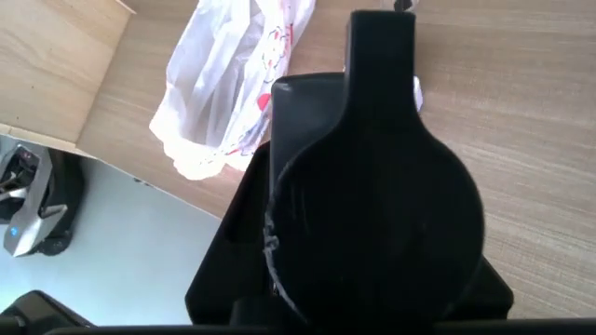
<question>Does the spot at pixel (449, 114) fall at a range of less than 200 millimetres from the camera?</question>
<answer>no</answer>
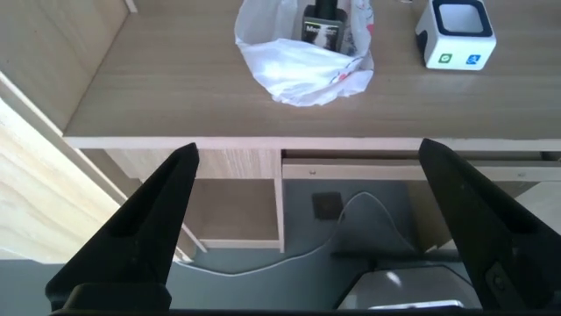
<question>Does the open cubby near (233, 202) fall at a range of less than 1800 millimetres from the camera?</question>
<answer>yes</answer>
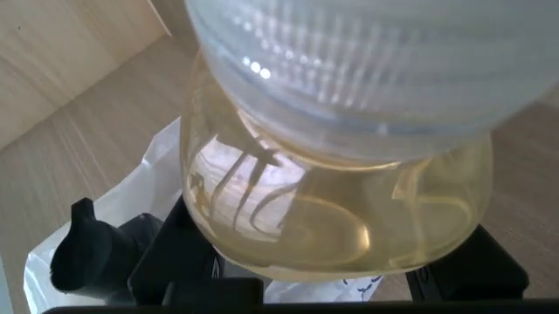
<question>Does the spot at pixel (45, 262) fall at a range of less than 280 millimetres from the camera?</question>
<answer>yes</answer>
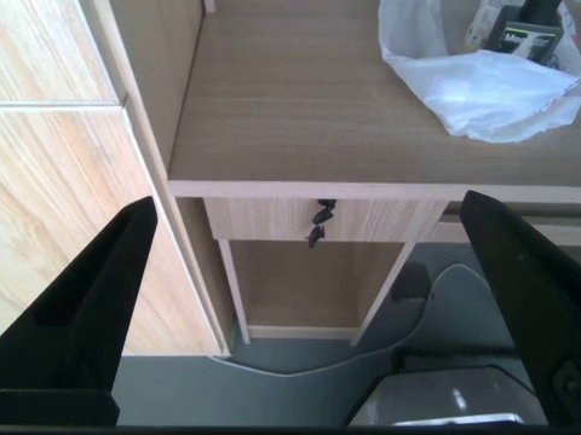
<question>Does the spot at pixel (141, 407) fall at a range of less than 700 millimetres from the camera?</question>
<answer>no</answer>
